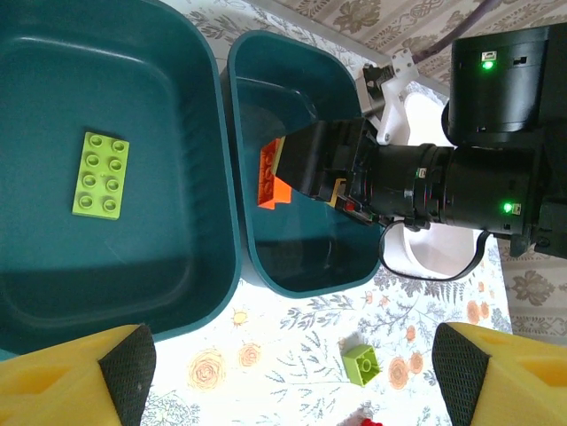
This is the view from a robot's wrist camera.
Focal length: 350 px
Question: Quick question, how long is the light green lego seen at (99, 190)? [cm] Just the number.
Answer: 6.4

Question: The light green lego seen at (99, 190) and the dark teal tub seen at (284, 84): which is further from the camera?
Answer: dark teal tub

